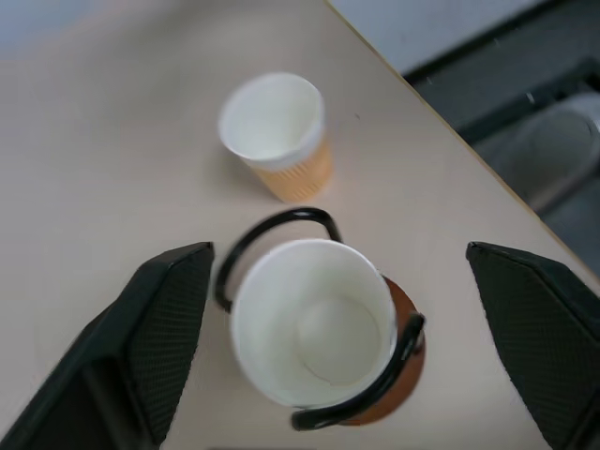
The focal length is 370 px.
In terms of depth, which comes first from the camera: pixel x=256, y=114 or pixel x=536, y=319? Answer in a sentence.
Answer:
Of pixel x=256, y=114 and pixel x=536, y=319, the one in front from the camera's view is pixel x=536, y=319.
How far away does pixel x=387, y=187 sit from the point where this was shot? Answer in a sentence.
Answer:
The estimated depth of pixel x=387, y=187 from the camera is 0.293m.
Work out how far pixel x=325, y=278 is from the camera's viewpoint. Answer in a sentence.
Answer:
In camera coordinates, pixel x=325, y=278 has a depth of 0.223m.
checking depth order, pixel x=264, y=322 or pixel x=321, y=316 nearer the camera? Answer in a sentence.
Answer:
Between pixel x=321, y=316 and pixel x=264, y=322, the nearer to the camera turns out to be pixel x=264, y=322.
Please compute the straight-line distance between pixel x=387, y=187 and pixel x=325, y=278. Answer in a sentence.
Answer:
Pixel x=325, y=278 lies at a distance from pixel x=387, y=187 of about 0.108m.
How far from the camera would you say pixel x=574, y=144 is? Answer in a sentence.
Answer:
Relative to the camera, pixel x=574, y=144 sits at a depth of 0.351m.
